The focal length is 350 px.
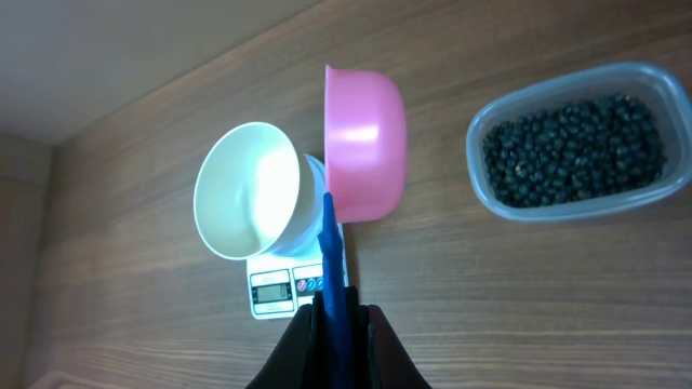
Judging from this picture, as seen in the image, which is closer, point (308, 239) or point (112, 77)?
point (308, 239)

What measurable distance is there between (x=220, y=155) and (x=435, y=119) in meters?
0.279

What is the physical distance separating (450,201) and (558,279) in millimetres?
130

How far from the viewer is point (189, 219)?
60.8 cm

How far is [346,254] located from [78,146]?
80.7cm

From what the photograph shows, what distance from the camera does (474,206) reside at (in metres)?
0.386

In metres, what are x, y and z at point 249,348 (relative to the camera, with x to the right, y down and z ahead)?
(-0.132, 0.219, 0.495)

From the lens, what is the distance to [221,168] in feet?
1.541

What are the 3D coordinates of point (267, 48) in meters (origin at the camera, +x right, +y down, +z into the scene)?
(-0.128, -0.250, 0.599)

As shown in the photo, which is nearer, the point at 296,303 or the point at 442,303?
the point at 442,303

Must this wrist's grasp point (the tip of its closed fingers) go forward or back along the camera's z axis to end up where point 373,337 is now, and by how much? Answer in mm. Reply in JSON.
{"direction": "back", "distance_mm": 22}

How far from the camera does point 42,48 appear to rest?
60.1 centimetres

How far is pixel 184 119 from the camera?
2.210 feet

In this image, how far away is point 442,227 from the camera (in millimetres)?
398

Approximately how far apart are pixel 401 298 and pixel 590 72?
287mm

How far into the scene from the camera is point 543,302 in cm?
33.8

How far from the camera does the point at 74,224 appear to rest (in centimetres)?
80.1

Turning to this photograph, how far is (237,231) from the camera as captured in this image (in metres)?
0.470

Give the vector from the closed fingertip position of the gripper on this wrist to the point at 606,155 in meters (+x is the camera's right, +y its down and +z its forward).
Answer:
(0.223, -0.068, 0.198)

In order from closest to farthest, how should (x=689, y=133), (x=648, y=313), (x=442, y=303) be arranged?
(x=689, y=133) → (x=648, y=313) → (x=442, y=303)

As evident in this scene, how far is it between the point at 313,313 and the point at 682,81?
0.420 metres

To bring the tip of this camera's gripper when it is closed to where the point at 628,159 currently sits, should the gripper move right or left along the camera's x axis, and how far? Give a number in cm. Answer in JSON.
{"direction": "right", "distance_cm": 23.6}

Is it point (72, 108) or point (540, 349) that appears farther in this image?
point (72, 108)

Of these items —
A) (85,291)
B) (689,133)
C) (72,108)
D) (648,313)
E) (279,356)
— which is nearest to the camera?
(279,356)

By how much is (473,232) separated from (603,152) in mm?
141

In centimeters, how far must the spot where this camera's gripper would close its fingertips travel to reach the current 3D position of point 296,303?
37.6

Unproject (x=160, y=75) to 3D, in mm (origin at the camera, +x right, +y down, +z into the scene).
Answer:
(-366, -239, 700)
